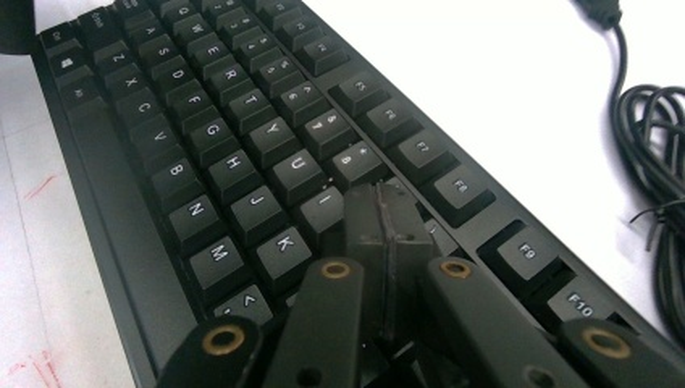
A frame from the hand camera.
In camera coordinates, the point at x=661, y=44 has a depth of 17.8cm.
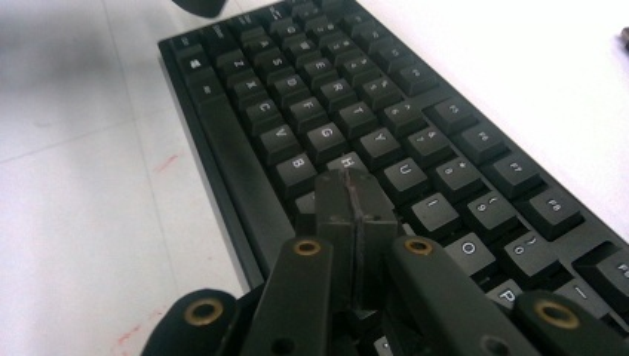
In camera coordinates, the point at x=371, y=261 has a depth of 7.8cm.
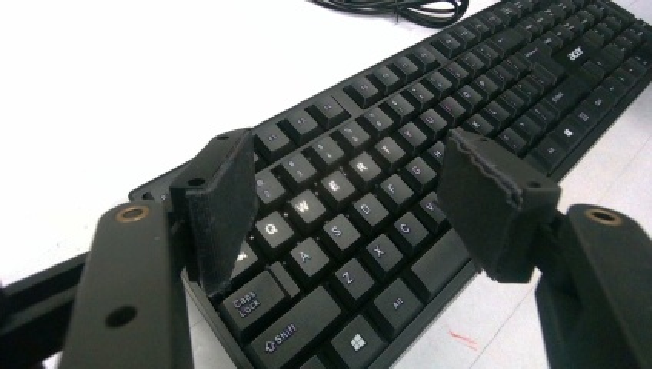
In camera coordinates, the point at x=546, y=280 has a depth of 7.2cm.
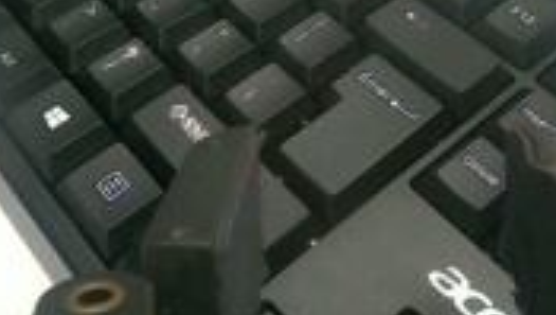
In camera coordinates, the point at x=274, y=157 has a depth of 14.7cm.
